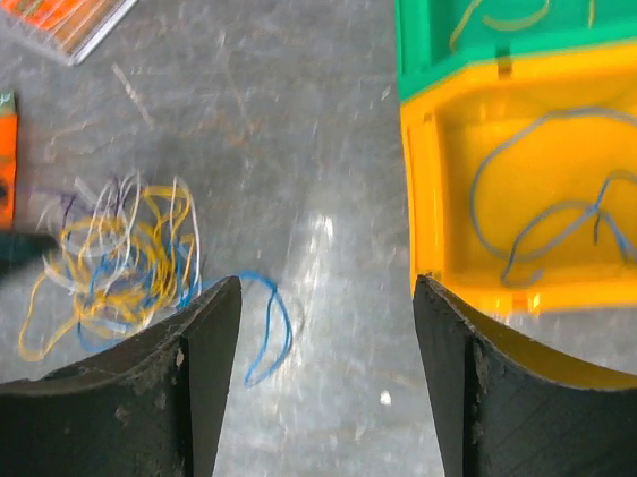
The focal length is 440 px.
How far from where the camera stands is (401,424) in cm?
30.0

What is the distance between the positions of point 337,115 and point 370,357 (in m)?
0.17

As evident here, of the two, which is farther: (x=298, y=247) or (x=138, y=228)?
(x=138, y=228)

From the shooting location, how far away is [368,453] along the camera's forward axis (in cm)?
30.7

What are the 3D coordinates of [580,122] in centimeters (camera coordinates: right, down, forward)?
(16.1, -7.1, 26.4)

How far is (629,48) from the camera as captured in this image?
194mm

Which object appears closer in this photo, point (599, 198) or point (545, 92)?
point (545, 92)

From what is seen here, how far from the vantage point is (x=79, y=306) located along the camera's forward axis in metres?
0.37

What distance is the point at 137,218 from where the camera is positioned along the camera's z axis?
0.36 metres

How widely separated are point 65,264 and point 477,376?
0.38m

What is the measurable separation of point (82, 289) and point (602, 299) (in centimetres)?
37.4

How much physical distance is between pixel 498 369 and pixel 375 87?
263 mm

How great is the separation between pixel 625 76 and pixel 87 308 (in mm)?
404

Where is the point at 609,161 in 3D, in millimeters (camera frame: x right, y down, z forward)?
(176, -47, 260)

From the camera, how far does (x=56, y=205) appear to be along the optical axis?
1.271 feet

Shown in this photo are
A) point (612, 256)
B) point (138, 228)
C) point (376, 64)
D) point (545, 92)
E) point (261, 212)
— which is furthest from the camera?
point (138, 228)

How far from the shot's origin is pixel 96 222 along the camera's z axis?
369mm

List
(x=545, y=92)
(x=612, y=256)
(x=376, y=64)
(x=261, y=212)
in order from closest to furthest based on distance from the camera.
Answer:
(x=545, y=92), (x=612, y=256), (x=376, y=64), (x=261, y=212)

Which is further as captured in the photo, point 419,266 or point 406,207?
point 406,207

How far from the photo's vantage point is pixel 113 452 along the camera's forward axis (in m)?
0.07

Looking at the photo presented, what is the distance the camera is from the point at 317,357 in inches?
12.52

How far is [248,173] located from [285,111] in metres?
0.05

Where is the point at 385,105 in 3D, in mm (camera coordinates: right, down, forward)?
(47, -92, 306)
